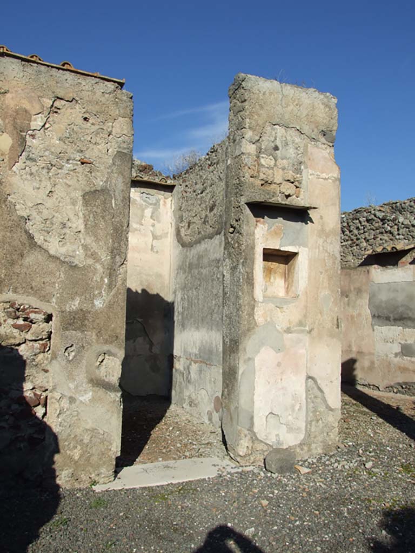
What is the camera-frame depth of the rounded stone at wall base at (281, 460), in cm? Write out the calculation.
Edge pixels: (264, 461), (296, 461)
Actual size across the view: about 31.1 cm
Size in pixels = 296 - 264 = 32 px
Focal length: about 480 px
Depth = focal length * actual size / size in pixels = 480 * 31.1 / 32 = 466.5 cm
